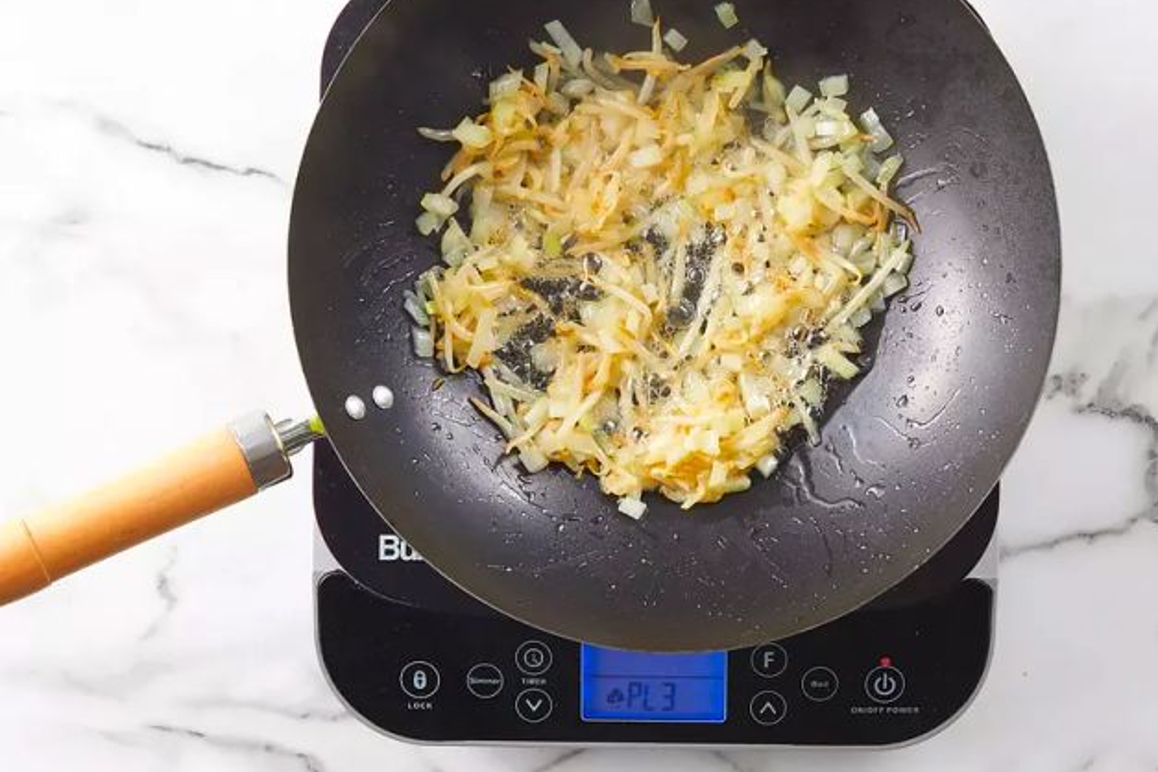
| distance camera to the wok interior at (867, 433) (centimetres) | 101.7 |
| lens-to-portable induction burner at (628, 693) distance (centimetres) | 103.1 |
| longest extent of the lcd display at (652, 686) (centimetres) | 6.6 |
